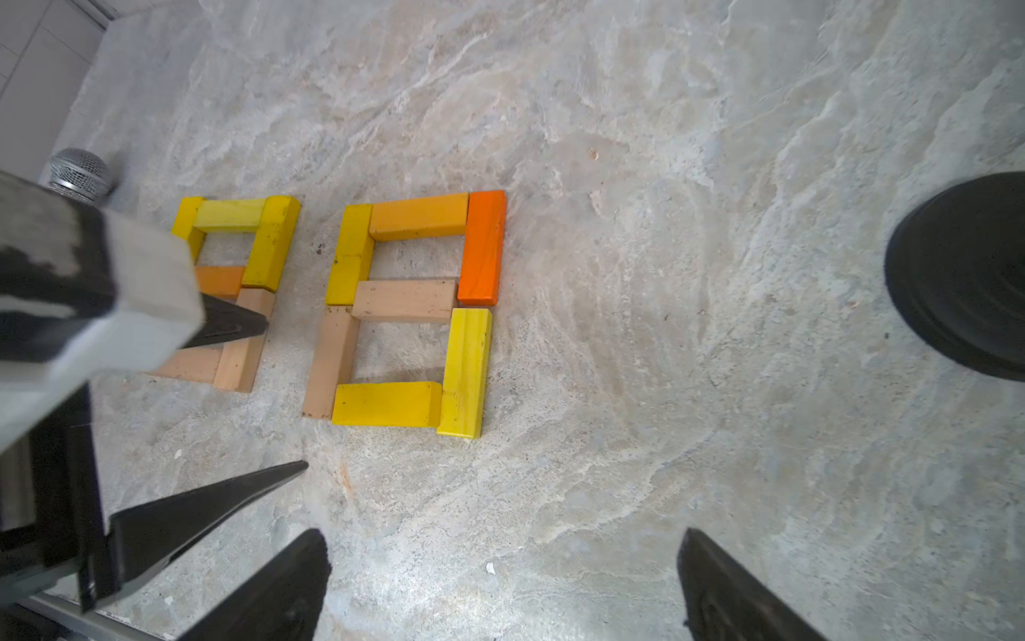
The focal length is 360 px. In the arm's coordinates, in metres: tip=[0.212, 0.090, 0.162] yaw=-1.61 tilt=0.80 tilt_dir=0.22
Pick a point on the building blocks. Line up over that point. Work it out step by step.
Building blocks: pixel (405, 298)
Spot straight below the gripper: (557, 493)
Error right in the image ≈ -0.115 m
Error up in the image ≈ 0.134 m
Image right, in the arm's axes = (cos(yaw), sin(yaw)) = (cos(-1.61), sin(-1.61)) = (-0.039, -0.999)
Image up, in the arm's axes = (-sin(yaw), cos(yaw)) = (0.999, -0.039)
Move = error right × image right + error up × image up = -0.115 × (-0.039, -0.999) + 0.134 × (0.999, -0.039) = (0.138, 0.110) m
Target = tip + move = (0.212, 0.090) + (0.138, 0.110) = (0.350, 0.200) m
Distance to move = √(0.138² + 0.110²) = 0.176 m
Lined up to begin with (within 0.02 m)? 0.176 ≥ 0.02, so no
